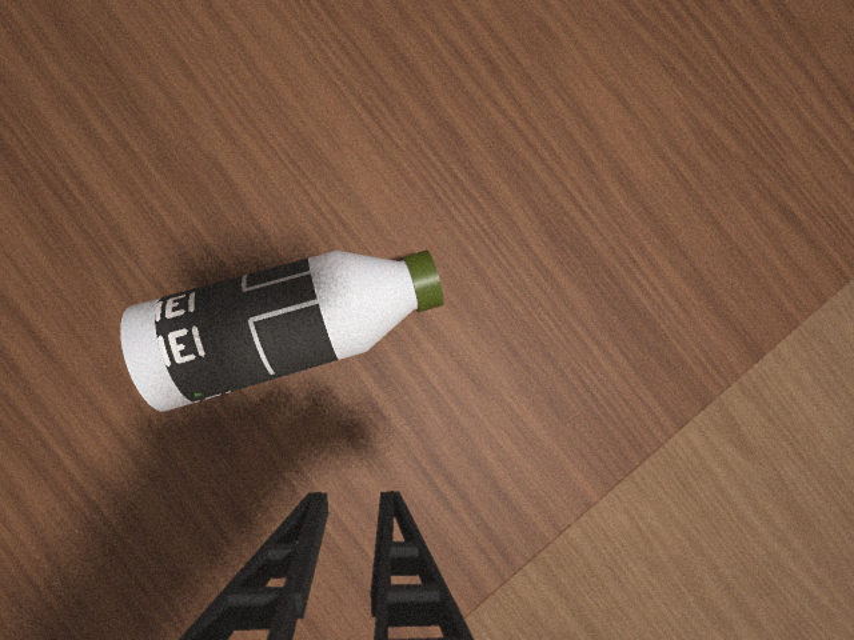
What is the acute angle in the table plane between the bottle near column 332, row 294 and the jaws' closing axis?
Approx. 16 deg.

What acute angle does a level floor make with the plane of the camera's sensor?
Approx. 8 deg.

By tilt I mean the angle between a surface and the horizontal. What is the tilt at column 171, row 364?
Approx. 19 deg.

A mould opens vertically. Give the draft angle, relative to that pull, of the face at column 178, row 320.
Approx. 69 deg.

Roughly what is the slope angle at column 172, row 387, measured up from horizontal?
Approx. 43 deg.

